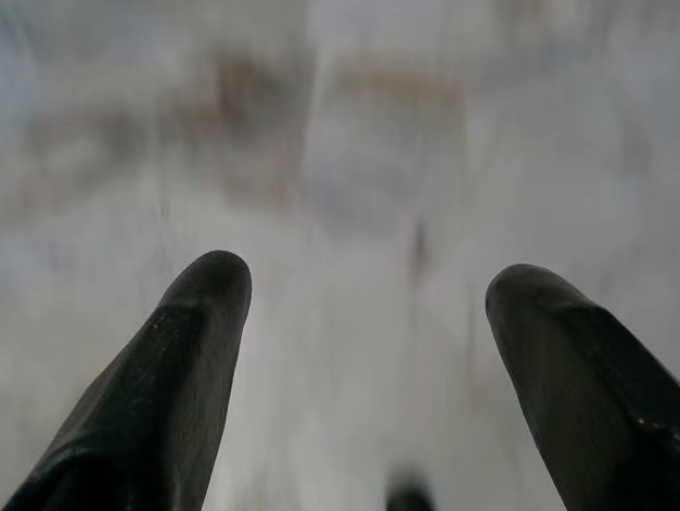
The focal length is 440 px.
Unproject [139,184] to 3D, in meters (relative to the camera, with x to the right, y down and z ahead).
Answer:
(-0.401, -0.141, 0.881)

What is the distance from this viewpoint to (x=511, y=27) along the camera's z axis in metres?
0.956

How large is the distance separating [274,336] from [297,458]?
188 mm

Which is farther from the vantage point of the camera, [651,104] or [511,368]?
[651,104]

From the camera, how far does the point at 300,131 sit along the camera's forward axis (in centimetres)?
88.9

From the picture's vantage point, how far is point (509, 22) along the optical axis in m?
0.963

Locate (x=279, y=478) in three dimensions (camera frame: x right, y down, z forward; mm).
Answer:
(-89, 328, 642)

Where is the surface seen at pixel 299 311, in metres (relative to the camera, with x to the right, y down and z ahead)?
(-0.068, 0.095, 0.738)

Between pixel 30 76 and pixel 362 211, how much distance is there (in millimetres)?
834

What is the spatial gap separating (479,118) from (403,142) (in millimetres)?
163

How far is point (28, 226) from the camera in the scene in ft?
2.875

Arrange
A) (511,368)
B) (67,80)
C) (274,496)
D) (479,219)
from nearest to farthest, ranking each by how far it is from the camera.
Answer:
(511,368) → (274,496) → (479,219) → (67,80)

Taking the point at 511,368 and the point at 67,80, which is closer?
the point at 511,368

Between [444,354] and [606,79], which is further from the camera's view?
[606,79]

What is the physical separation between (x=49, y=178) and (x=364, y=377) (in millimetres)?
756

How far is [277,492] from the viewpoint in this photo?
637 mm

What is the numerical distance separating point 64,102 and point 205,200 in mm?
425

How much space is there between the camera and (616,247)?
820 millimetres

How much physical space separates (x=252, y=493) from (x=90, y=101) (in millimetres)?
861

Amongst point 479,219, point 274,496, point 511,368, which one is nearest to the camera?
point 511,368

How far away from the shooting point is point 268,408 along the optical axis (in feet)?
2.235

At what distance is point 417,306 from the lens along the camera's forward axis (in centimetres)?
72.7

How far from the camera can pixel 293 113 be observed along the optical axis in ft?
2.973
